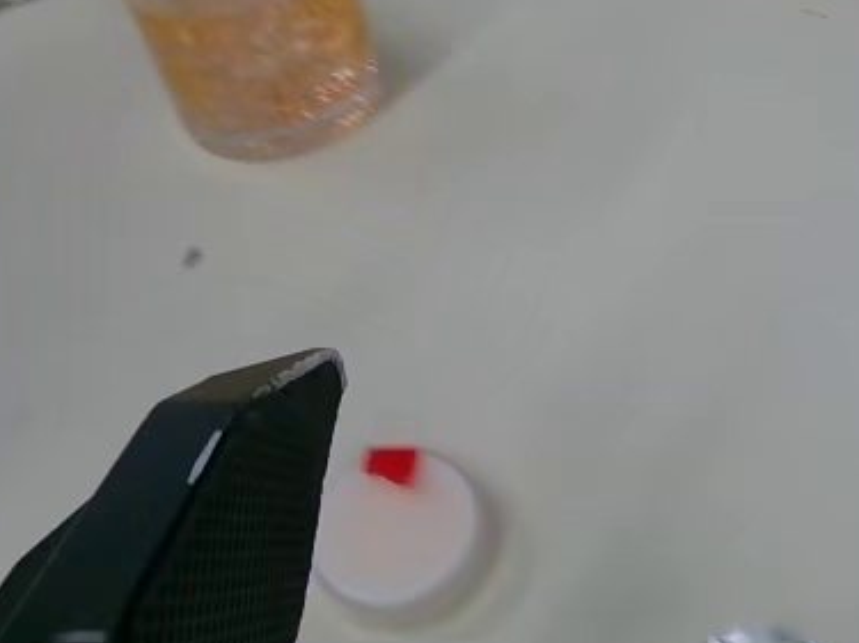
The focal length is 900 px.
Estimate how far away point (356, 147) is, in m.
0.285
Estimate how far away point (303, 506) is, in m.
0.088
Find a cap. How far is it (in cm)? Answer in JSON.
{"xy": [395, 536], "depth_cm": 18.4}
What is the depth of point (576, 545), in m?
0.189
